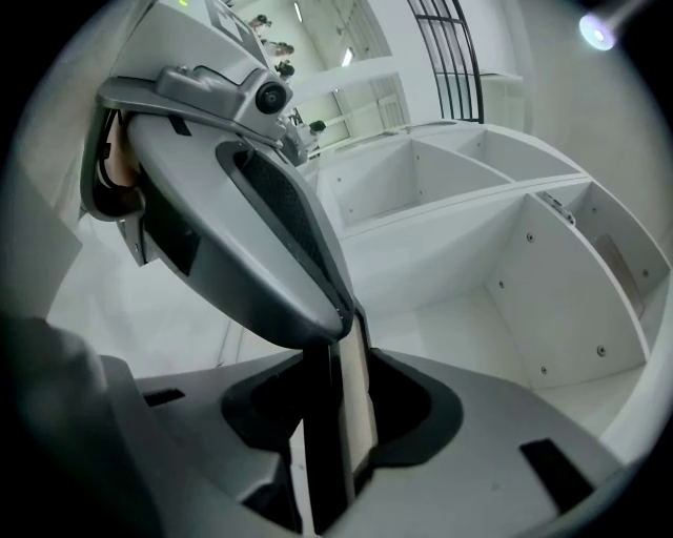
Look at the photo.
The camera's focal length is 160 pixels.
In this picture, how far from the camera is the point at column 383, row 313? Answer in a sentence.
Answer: In this image, the depth of the point at column 383, row 313 is roughly 34.6 centimeters.
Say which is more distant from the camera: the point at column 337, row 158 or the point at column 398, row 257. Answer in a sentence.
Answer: For the point at column 337, row 158 versus the point at column 398, row 257, the deeper object is the point at column 337, row 158.
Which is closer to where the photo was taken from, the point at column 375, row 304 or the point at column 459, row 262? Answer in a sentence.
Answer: For the point at column 375, row 304 versus the point at column 459, row 262, closer to the camera is the point at column 459, row 262.
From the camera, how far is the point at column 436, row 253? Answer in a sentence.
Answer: The point at column 436, row 253 lies at roughly 21.7 centimeters from the camera.
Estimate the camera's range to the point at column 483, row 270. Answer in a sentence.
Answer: The point at column 483, row 270 lies at roughly 26.1 centimeters from the camera.
